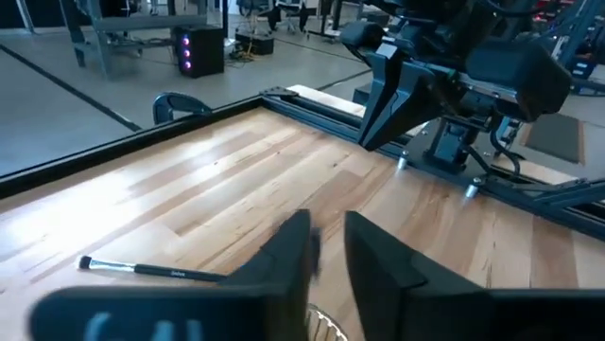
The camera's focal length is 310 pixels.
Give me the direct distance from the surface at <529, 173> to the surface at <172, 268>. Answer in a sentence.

Going straight from the surface at <529, 173> to the surface at <172, 268> covers 54.6 centimeters.

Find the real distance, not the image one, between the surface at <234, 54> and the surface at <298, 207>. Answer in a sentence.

The surface at <234, 54> and the surface at <298, 207> are 409.7 centimeters apart.

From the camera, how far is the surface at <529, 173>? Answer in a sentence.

The distance between the lens and the surface at <529, 173> is 49.9 centimeters.

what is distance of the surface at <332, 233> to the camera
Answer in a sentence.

The image puts the surface at <332, 233> at a depth of 34.5 centimeters.

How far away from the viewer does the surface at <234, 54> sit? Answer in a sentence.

Seen from the camera, the surface at <234, 54> lies at a depth of 403.2 centimeters.

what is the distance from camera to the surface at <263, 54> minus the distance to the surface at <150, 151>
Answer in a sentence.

Along the optical axis, the surface at <263, 54> lies beyond the surface at <150, 151> by 375.7 centimeters.

